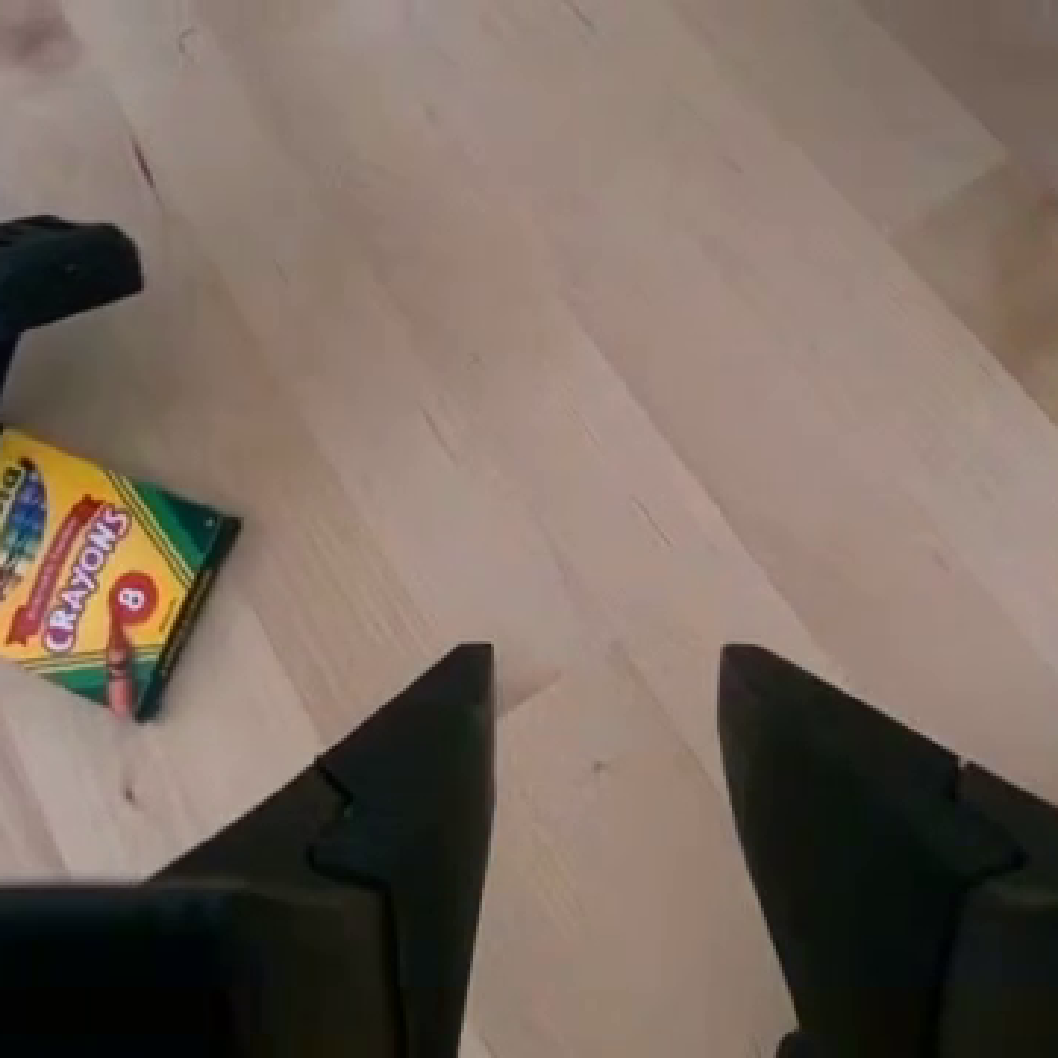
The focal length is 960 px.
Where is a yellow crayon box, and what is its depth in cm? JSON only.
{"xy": [66, 562], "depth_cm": 32.0}
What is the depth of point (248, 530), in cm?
32.0
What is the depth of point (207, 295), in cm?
34.6
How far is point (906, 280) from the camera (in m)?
0.294
